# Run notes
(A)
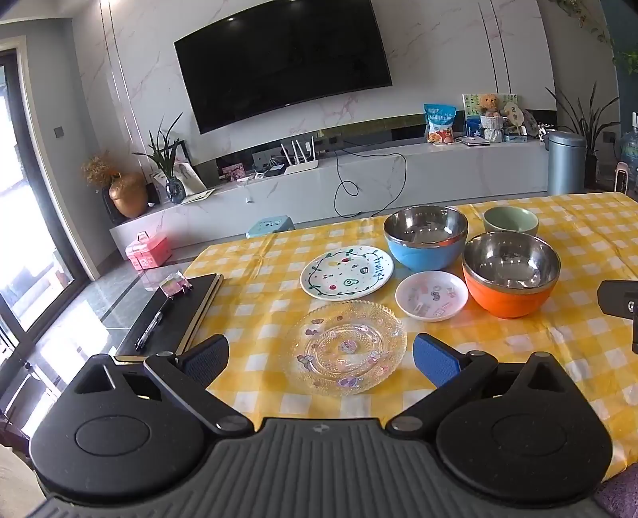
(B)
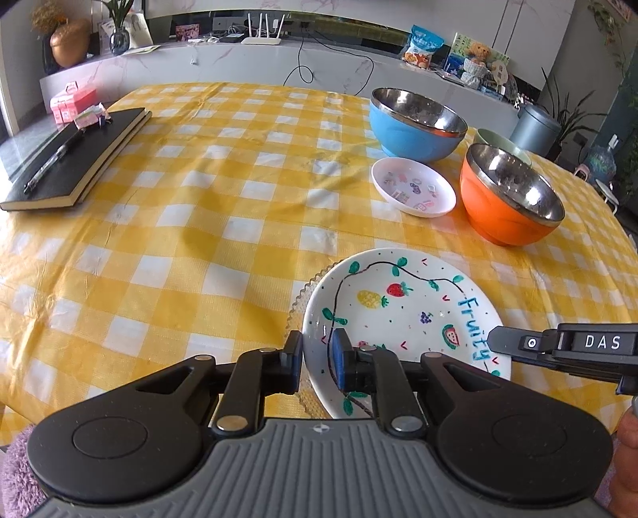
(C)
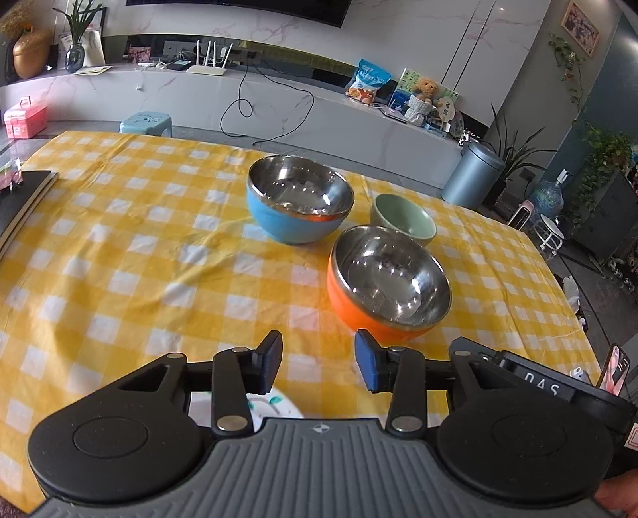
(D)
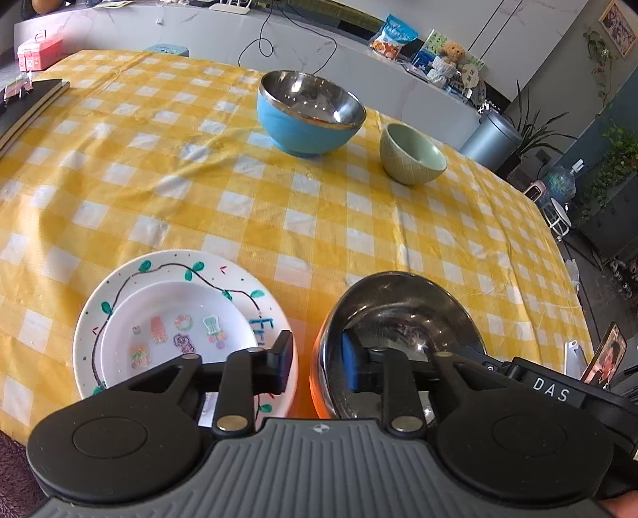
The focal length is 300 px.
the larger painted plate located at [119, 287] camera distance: 16.7 centimeters
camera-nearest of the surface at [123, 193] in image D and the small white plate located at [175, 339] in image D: The small white plate located at [175, 339] in image D
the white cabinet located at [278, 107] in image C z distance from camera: 133.6 centimeters
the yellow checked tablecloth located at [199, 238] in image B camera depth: 22.5 centimeters
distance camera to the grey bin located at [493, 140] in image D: 130.9 centimeters
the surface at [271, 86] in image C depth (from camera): 125.6 centimeters
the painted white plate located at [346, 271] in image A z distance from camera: 47.7 centimeters
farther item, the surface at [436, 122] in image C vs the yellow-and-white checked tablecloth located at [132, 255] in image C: The surface at [436, 122] in image C
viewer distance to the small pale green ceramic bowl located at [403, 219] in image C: 43.1 centimeters
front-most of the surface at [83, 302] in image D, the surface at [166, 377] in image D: The surface at [166, 377] in image D
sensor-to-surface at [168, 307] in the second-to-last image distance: 25.3 centimeters
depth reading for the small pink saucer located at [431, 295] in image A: 38.4 centimeters
